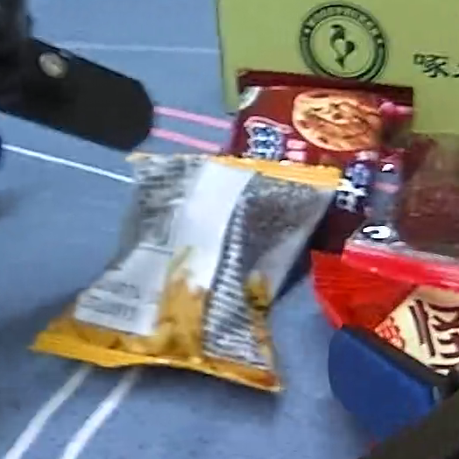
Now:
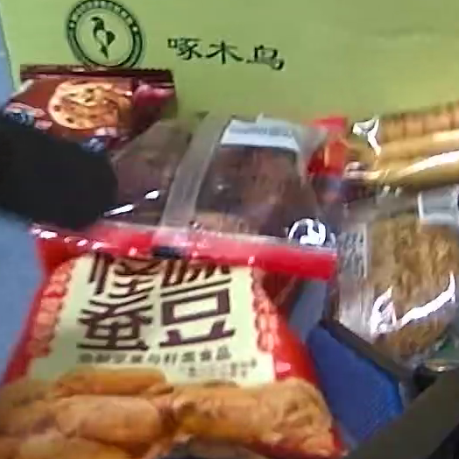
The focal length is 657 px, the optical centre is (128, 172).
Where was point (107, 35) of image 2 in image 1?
[346, 45]
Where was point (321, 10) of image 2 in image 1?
out of view
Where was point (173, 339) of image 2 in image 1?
out of view
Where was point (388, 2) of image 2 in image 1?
out of view
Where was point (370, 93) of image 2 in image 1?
out of view
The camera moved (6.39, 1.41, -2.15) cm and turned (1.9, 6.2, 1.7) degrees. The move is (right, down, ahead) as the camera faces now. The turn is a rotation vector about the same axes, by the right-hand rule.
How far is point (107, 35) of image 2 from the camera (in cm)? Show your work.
Same point in image 1: (346, 45)
Lens distortion: too large to triangulate
Depth ≈ 26.9 cm
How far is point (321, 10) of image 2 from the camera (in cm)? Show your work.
Same point in image 1: out of view, so can't triangulate
Depth ≈ 22.4 cm
